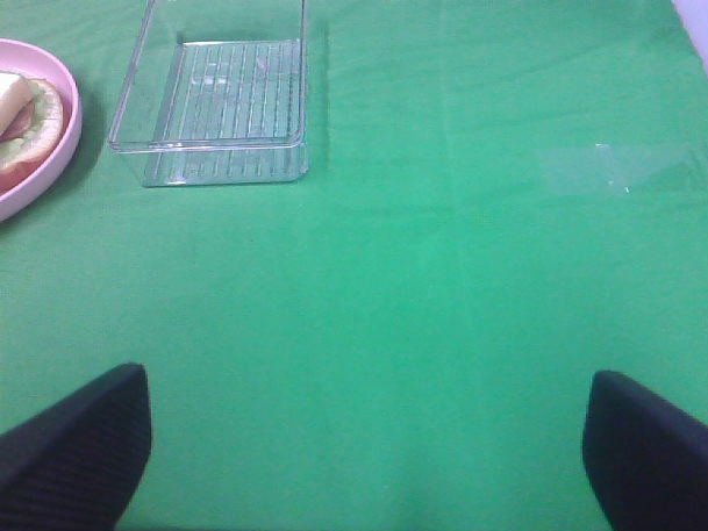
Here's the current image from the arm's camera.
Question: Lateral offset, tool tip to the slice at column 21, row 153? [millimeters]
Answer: 245 left

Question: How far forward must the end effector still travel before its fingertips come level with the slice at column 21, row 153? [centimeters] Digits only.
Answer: 33

